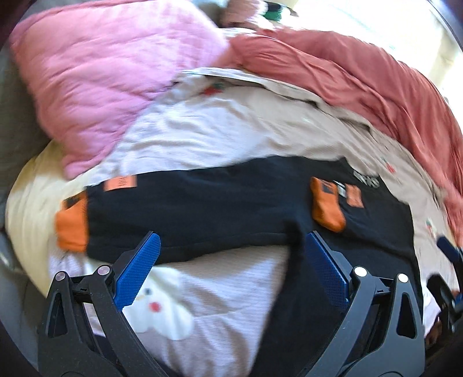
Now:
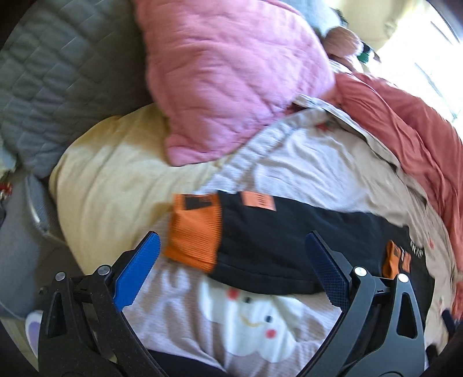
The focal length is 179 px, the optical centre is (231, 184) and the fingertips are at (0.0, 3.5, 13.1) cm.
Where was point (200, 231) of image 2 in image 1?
[73, 221]
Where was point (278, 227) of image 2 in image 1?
[138, 201]
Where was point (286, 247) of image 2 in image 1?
[145, 217]
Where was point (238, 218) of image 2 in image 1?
[97, 202]
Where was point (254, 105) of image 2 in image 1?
[123, 101]
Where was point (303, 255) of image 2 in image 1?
[169, 222]
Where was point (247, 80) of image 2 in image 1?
[108, 84]
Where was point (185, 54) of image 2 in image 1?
[51, 90]
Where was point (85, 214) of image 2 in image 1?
[23, 239]
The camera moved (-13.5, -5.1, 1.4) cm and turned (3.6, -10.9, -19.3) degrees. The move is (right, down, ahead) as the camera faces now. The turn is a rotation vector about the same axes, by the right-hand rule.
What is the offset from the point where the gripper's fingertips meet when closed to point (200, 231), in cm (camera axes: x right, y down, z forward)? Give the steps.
In image 1: (73, 221)
Lens distortion: too large to triangulate
Depth ≈ 16.4 cm
Right of the camera = (x - centre x) * depth / focal length = (200 - 231) * 16.4 / 179 = -2.8 cm
Down from the camera = (y - centre y) * depth / focal length = (231 - 184) * 16.4 / 179 = 4.3 cm
Offset = (right, down, depth) - fingertips = (-2.8, 4.3, 16.4) - (0.0, 3.5, 13.1) = (-2.8, 0.8, 3.3) cm
If I closed now, would that point be between the fingertips? no
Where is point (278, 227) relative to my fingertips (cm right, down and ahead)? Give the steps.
In image 1: (138, 201)
Lens distortion: too large to triangulate
Depth ≈ 20.1 cm
Right of the camera ≈ 5.6 cm
Down from the camera ≈ 5.0 cm
Offset = (right, down, depth) - fingertips = (5.6, 5.0, 20.1) - (0.0, 3.5, 13.1) = (5.6, 1.5, 7.0) cm
If I closed now, would that point be between the fingertips? no
